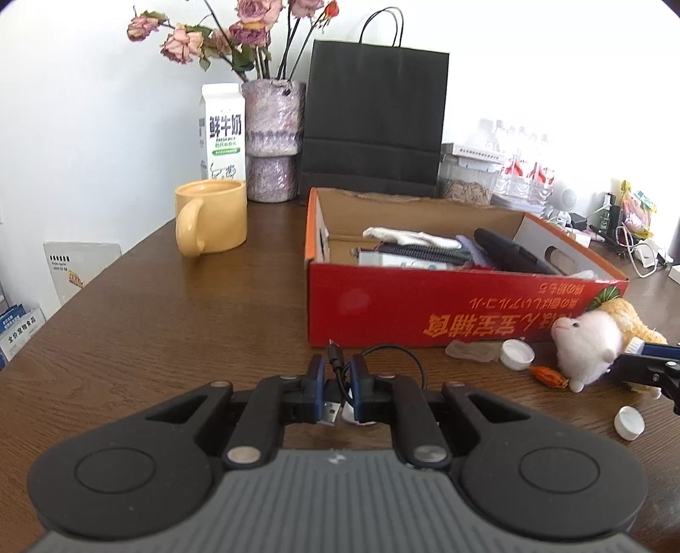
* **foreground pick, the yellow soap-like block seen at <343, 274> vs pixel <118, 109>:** No yellow soap-like block in view
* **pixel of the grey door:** Grey door not found
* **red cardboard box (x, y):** <425, 315>
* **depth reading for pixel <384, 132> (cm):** 52.5
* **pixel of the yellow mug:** <213, 217>
